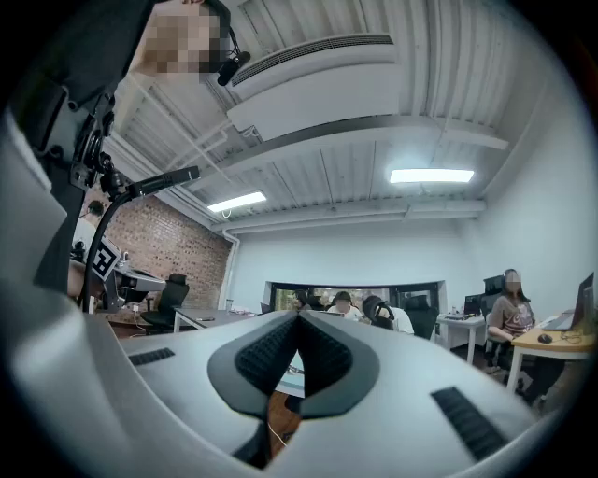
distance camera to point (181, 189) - 2.006 m
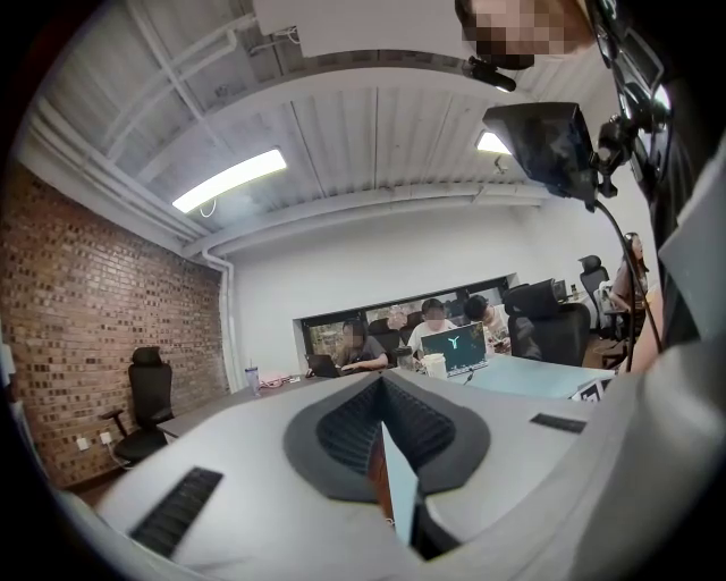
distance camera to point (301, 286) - 2.276 m
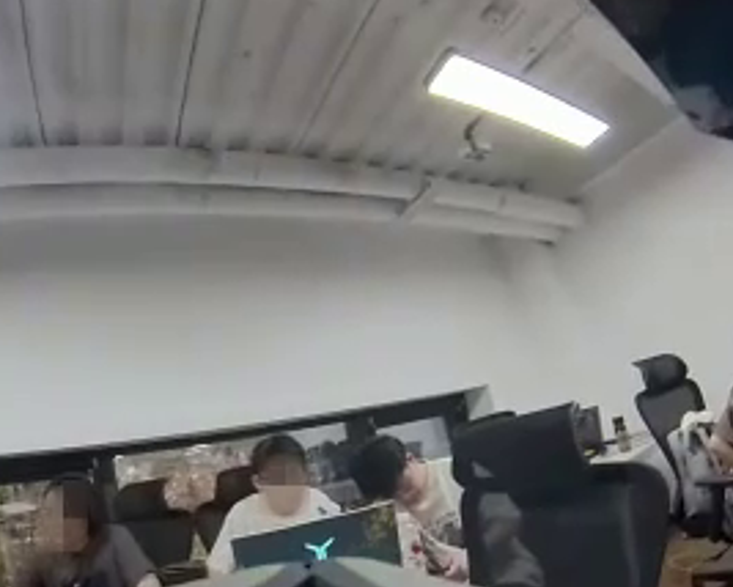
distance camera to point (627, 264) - 2.840 m
